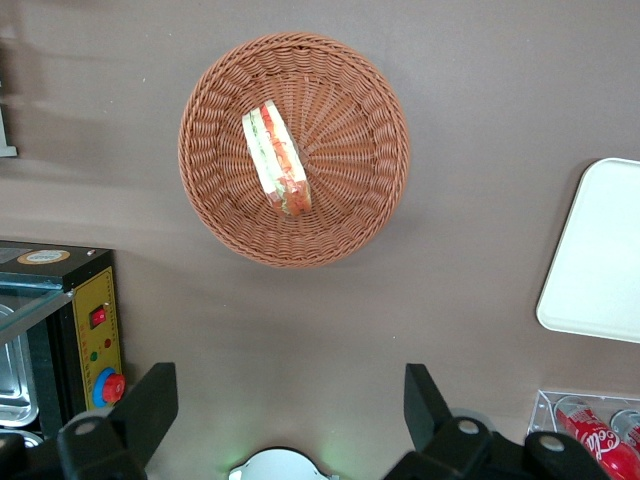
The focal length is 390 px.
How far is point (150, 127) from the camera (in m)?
0.541
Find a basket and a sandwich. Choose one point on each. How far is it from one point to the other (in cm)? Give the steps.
Basket: pixel (370, 199), depth ≈ 53.6 cm
Sandwich: pixel (277, 159), depth ≈ 44.5 cm
Offset across the image ≈ 12.3 cm
Depth offset = 53.6 - 44.5 = 9.1 cm
Total distance = √(offset across the image² + depth offset²) = √(12.3² + 9.1²) = 15.3 cm
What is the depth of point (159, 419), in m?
0.133
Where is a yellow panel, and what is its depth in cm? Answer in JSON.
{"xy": [91, 330], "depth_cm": 54.4}
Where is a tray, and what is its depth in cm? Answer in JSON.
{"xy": [600, 250], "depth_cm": 56.7}
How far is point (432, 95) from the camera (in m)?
0.515
